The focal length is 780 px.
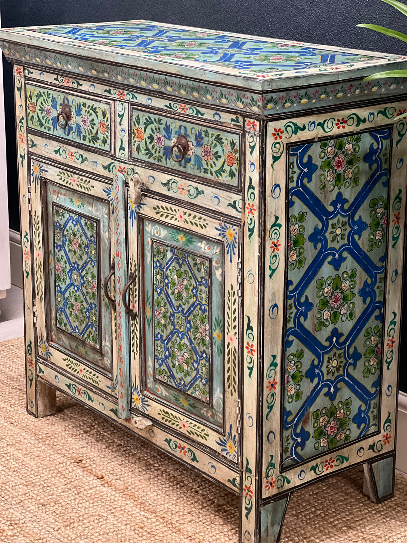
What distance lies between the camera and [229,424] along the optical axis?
5.98 ft

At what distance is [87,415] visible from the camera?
250cm

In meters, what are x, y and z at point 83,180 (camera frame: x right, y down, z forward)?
(-0.32, -0.25, 2.10)

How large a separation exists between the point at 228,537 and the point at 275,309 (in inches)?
24.4

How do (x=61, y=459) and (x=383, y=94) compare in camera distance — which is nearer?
(x=383, y=94)

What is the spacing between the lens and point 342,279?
181 cm

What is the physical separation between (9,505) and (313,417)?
836 mm

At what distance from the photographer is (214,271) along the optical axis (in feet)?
5.83

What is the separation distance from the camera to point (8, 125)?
3.51 meters

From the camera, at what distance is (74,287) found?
2.24 m

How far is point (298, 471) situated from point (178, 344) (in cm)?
42

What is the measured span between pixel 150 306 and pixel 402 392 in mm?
782

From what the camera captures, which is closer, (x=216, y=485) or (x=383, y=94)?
(x=383, y=94)

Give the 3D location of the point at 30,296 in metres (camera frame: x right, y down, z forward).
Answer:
(-0.54, 0.08, 2.41)

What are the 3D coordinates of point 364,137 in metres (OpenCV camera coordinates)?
(0.36, -0.30, 1.73)

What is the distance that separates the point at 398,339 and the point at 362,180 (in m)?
0.44

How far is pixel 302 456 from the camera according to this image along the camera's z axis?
6.03 ft

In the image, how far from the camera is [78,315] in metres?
2.25

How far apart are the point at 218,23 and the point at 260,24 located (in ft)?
0.65

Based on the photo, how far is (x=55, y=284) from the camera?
7.58ft
